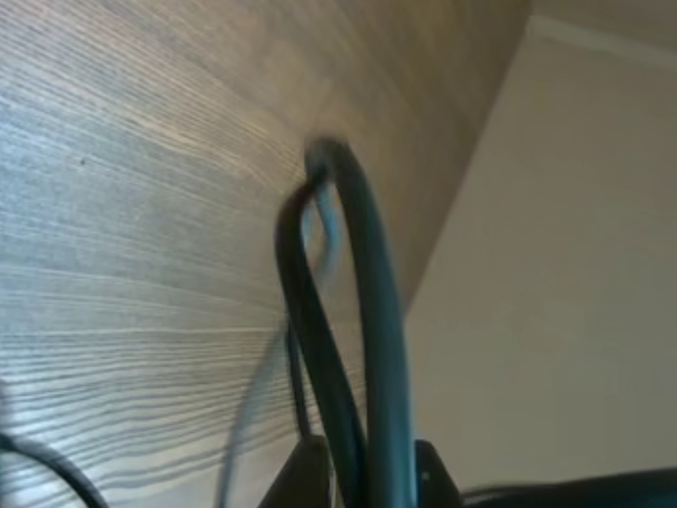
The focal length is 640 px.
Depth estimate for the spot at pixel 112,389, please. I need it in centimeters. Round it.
It's roughly 43 cm from the lens.
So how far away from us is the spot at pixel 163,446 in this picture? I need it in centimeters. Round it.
It's roughly 51 cm from the lens.
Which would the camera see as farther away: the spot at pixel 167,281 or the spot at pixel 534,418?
Probably the spot at pixel 534,418.
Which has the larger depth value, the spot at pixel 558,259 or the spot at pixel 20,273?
The spot at pixel 558,259 is further away.
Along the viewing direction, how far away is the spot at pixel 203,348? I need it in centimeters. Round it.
Estimated at 50 cm.
